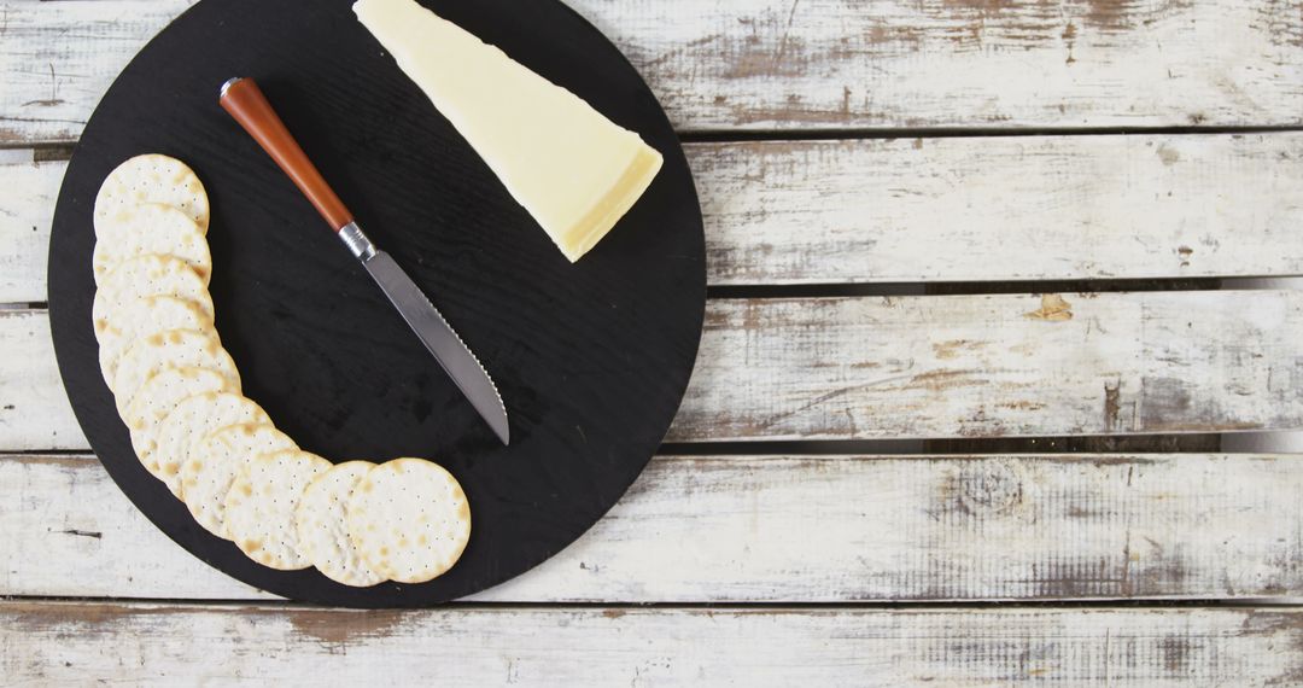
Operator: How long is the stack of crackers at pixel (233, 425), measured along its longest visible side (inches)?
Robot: About 9.1 in.
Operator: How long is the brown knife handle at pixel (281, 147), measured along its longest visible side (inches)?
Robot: About 3.5 in.
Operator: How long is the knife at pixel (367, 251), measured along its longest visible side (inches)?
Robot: About 8.5 in.
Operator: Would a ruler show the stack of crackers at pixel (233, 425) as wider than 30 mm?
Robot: yep
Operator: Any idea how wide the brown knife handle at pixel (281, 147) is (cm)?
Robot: 1.4 cm or so.
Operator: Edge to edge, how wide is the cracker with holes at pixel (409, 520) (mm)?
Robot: 60 mm, roughly.
